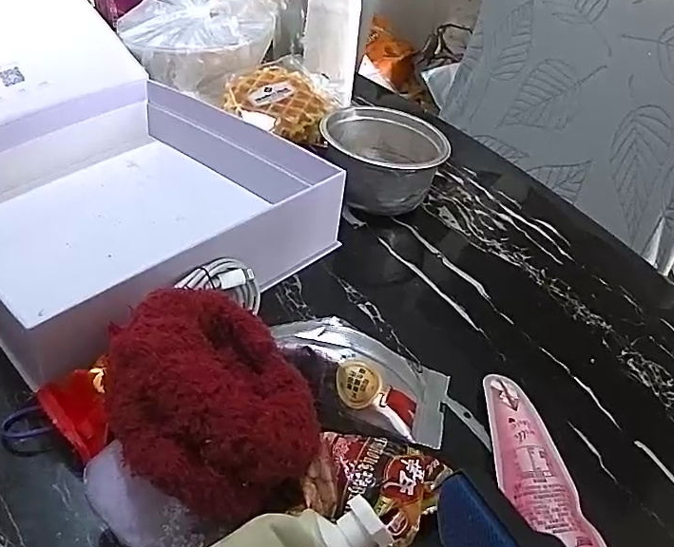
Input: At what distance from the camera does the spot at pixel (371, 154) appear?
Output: ~18.8 inches.
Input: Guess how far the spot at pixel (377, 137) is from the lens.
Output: ~18.7 inches.
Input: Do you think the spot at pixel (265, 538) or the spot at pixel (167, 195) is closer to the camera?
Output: The spot at pixel (265, 538).
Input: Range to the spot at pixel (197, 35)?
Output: ~18.4 inches.
